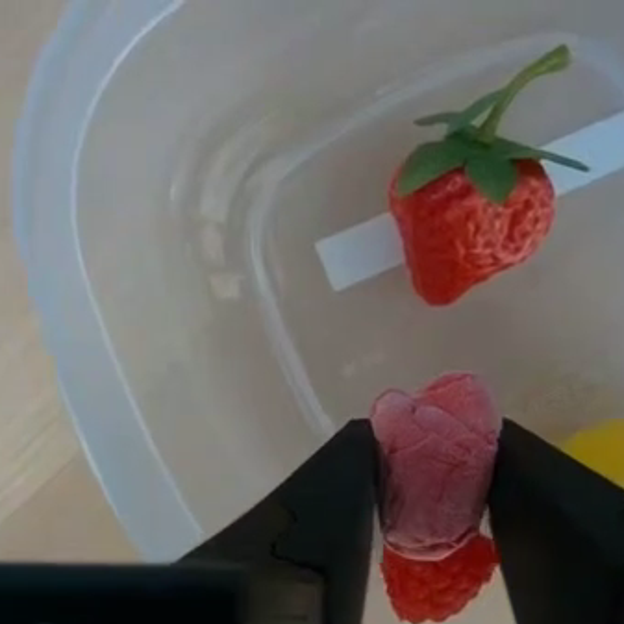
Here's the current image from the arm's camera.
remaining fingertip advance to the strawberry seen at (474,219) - 0.7 inches
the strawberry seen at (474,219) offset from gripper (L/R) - right 0.5 inches
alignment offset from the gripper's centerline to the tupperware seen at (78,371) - left 3.0 inches, then up 0.0 inches
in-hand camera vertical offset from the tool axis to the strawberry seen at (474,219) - up 1.5 inches
